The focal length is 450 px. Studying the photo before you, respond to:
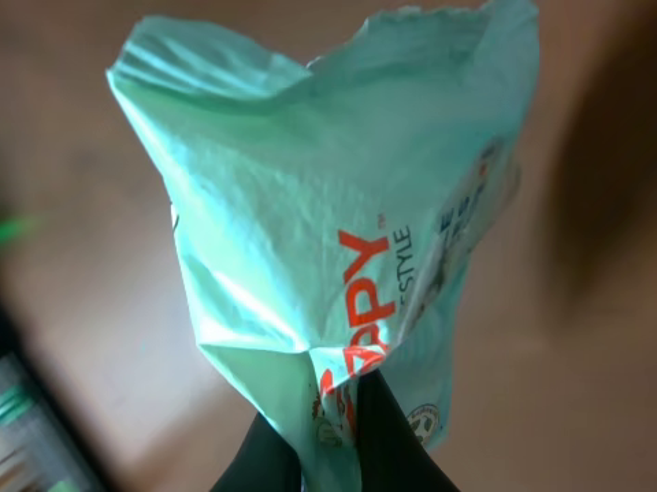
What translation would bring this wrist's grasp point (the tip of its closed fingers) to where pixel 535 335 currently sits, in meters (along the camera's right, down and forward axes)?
(0.092, 0.004, 0.099)

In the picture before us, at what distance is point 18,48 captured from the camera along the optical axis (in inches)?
10.13

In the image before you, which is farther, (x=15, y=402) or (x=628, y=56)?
(x=15, y=402)

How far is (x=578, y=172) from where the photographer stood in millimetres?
170

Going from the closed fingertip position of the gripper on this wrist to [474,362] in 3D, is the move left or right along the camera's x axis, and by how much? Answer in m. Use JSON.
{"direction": "right", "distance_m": 0.070}

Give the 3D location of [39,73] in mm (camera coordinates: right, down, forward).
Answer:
(-173, -103, 257)

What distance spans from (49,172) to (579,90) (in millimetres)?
293

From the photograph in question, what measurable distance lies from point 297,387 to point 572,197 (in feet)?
0.48

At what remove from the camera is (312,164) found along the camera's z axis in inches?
2.78

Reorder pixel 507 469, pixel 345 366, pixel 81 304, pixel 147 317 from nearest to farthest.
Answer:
pixel 345 366 < pixel 507 469 < pixel 147 317 < pixel 81 304

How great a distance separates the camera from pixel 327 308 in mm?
71

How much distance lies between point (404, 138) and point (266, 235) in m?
0.03

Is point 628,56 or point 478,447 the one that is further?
point 478,447

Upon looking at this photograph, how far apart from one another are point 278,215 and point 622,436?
0.658 ft

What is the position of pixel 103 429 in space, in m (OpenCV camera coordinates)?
(-0.174, 0.142, 0.336)

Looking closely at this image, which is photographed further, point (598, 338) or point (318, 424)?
point (598, 338)

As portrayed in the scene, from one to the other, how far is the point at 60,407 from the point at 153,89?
14.82 inches

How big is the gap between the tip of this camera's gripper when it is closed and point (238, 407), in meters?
0.20

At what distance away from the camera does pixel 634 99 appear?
0.16 metres

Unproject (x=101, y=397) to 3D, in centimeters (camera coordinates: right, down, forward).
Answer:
(-16.9, 11.3, 32.5)

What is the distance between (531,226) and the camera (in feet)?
0.59

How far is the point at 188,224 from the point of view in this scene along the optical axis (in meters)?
0.07

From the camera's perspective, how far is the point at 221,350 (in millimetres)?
78

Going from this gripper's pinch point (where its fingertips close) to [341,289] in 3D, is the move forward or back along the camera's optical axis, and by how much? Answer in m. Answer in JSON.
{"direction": "back", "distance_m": 0.023}

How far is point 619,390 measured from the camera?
187 millimetres

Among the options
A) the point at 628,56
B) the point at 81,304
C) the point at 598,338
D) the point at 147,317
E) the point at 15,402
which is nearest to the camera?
the point at 628,56
